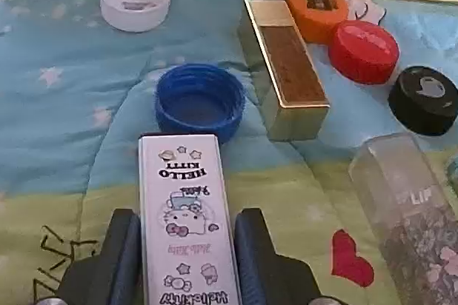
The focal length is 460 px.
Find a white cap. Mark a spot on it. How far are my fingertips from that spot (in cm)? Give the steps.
Where the fingertips would meet: pixel (189, 224), depth: about 13.1 cm
White cap: pixel (135, 3), depth: about 19.2 cm
Forward = object depth - fingertip depth = 19.2 - 13.1 = 6.1 cm
Right of the fingertips: about -2.3 cm
Down from the fingertips: about -7.9 cm
Distance = sqrt(forward^2 + right^2 + down^2) = sqrt(6.1^2 + (-2.3)^2 + (-7.9)^2) = 10.2 cm
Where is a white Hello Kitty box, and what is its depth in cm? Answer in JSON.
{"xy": [186, 181], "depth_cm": 12.4}
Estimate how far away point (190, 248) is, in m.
0.11
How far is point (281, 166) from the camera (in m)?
0.15
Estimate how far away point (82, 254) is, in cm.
12.1
